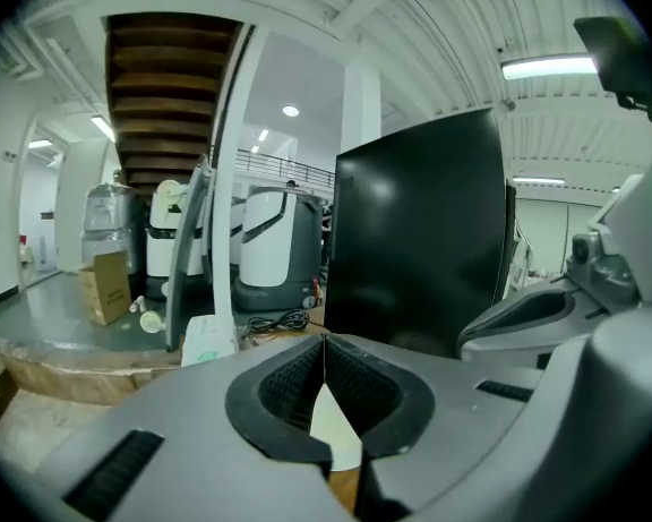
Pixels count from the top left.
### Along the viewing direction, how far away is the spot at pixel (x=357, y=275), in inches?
18.3 in

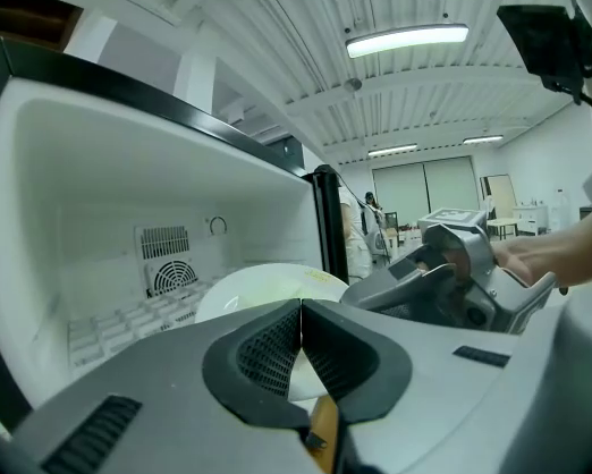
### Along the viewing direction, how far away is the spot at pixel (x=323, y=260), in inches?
18.1 in

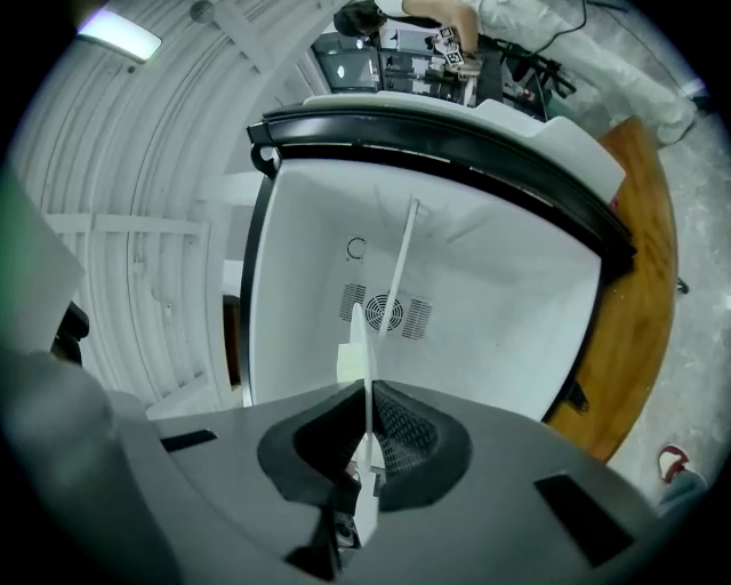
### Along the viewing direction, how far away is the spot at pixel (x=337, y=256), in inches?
15.7 in

